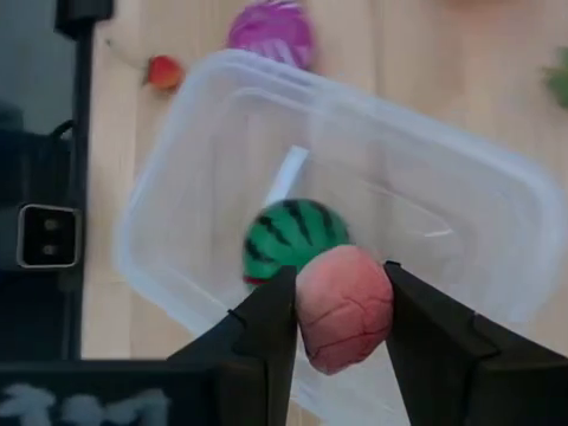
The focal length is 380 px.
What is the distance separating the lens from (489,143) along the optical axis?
0.684 feet

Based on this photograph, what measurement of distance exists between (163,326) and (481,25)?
0.276 m

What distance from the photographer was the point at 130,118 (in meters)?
0.294

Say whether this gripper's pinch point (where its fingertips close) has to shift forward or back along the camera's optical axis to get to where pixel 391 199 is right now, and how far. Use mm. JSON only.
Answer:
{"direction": "forward", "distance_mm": 115}

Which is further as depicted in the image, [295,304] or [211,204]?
[211,204]

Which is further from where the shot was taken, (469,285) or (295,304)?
(469,285)

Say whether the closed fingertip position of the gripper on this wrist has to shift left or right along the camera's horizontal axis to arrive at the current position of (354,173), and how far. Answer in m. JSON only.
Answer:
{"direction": "right", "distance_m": 0.028}

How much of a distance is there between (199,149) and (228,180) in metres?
0.033

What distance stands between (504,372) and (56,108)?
361 mm

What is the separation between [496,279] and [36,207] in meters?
0.290

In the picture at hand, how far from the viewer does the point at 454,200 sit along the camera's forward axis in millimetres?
212

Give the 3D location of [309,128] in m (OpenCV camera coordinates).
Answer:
(0.017, -0.054, 0.245)

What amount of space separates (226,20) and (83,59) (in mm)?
129

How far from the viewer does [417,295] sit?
82mm

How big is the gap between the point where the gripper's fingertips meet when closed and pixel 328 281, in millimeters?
21

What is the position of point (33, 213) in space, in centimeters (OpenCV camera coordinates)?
(-16.6, 0.0, 26.1)

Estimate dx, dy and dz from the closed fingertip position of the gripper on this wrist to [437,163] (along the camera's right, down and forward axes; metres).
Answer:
(0.073, -0.047, 0.108)

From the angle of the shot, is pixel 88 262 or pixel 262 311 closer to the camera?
pixel 262 311

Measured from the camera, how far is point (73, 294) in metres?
0.295

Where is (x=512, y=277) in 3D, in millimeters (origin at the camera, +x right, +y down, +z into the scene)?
(122, 34, 198)

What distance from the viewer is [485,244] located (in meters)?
0.204

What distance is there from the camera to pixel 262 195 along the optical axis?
0.251 meters

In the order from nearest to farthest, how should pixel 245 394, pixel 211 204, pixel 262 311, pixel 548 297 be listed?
pixel 245 394 → pixel 262 311 → pixel 548 297 → pixel 211 204

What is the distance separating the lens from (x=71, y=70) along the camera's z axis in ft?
1.048

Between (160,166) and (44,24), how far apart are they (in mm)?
184

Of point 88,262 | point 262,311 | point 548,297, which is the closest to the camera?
point 262,311

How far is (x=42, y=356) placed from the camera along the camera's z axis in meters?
0.299
